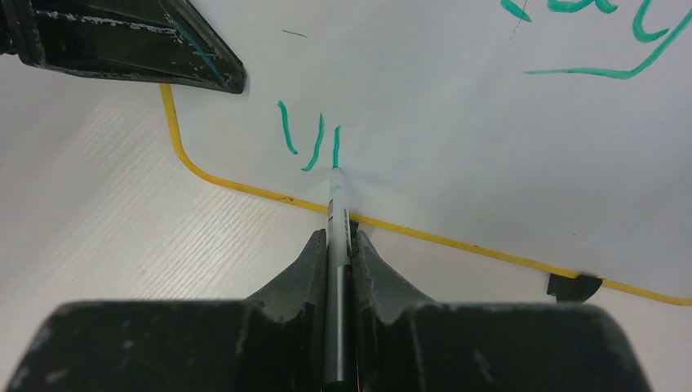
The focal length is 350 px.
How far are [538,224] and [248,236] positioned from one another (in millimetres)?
181

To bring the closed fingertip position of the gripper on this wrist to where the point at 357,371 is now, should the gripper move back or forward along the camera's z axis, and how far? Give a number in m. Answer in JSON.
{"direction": "back", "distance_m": 0.063}

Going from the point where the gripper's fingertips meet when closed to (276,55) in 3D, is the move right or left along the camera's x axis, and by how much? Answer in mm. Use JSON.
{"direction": "left", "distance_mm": 30}

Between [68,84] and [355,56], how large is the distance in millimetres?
224

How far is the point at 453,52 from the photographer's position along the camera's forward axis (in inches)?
5.82

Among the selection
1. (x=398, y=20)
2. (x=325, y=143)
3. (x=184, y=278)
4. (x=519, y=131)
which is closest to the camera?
(x=398, y=20)

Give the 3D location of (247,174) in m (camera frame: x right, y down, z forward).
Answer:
(-0.060, -0.014, 0.221)

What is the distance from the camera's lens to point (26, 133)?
243 mm

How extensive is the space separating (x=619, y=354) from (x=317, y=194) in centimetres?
19.5

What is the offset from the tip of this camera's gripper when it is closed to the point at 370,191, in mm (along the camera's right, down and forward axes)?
(17, -20, 60)

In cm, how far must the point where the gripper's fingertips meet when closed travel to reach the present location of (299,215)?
10.0

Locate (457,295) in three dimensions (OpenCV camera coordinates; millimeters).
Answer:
(79, 68, 245)

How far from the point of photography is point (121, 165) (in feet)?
0.799

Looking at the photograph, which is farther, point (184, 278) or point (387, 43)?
point (184, 278)

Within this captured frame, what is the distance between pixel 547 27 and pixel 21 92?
32.7 cm

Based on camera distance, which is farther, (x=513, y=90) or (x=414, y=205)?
(x=414, y=205)

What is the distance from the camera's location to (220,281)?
23.6 centimetres

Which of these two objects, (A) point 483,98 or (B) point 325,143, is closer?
(A) point 483,98

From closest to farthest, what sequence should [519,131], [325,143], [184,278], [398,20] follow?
1. [398,20]
2. [519,131]
3. [325,143]
4. [184,278]

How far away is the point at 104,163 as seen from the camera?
0.243m

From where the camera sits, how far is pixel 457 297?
244 mm

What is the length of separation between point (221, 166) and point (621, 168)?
0.217m

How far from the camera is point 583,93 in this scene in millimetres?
148

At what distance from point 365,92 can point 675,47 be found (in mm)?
119

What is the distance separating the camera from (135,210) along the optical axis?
0.240 meters

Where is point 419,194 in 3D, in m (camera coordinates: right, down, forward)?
(0.043, -0.002, 0.204)

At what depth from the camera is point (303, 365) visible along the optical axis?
61mm
